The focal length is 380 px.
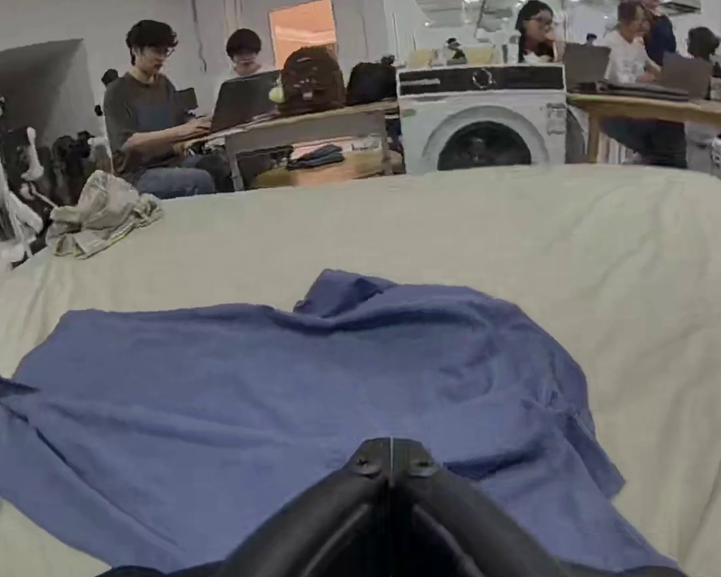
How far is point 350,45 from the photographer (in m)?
5.203

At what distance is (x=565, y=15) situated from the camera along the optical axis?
5.527m

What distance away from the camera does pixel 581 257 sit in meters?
0.438

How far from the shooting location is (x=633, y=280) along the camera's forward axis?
372 mm

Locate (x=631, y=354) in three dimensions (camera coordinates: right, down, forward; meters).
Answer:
(0.242, 0.062, 0.280)

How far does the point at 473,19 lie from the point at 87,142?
22.627 ft

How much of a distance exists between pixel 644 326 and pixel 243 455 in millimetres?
380

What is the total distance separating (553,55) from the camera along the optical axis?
1.550 meters

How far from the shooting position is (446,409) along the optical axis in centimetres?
26.8

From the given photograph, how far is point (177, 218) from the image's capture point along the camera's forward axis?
91.9 centimetres

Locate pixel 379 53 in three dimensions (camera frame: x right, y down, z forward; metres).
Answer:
(0.245, -3.690, 5.221)

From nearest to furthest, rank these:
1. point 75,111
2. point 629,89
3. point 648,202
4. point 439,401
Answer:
1. point 439,401
2. point 648,202
3. point 629,89
4. point 75,111

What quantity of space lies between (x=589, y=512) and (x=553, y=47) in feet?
6.924

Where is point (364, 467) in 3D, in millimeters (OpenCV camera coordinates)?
(0, 44, 86)

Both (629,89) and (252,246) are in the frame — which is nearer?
(252,246)

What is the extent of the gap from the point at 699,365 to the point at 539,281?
20.6cm

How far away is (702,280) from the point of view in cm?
34.1

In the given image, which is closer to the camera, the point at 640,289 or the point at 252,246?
the point at 640,289

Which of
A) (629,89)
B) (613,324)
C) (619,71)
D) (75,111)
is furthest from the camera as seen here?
(75,111)

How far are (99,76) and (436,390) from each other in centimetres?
554.6

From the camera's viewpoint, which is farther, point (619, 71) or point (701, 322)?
point (619, 71)

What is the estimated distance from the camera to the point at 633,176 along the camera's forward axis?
2.357 ft

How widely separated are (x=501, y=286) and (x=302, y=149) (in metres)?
1.980
